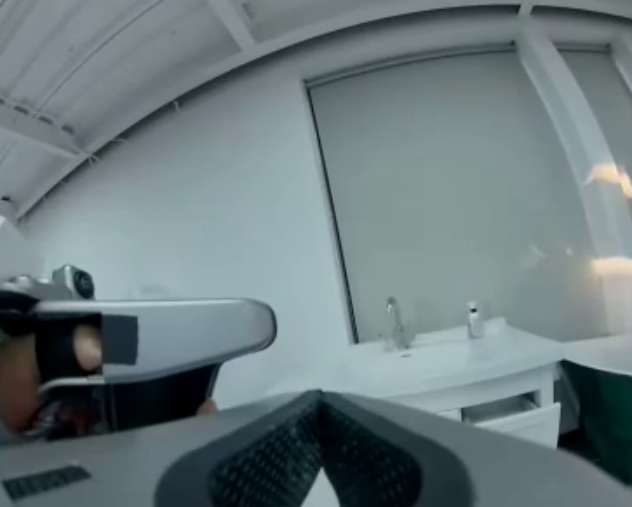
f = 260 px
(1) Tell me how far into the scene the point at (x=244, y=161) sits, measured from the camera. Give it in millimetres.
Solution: It's roughly 1467 mm from the lens.
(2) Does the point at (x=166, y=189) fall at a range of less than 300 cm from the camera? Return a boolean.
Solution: True
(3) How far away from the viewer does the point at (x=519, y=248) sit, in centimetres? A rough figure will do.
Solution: Depth: 114 cm.
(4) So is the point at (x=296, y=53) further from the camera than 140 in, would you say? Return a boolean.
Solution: False
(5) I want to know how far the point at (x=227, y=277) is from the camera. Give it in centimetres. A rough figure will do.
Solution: Looks like 143 cm.
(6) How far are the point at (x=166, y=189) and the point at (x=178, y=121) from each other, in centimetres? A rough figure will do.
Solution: I'd say 51 cm.
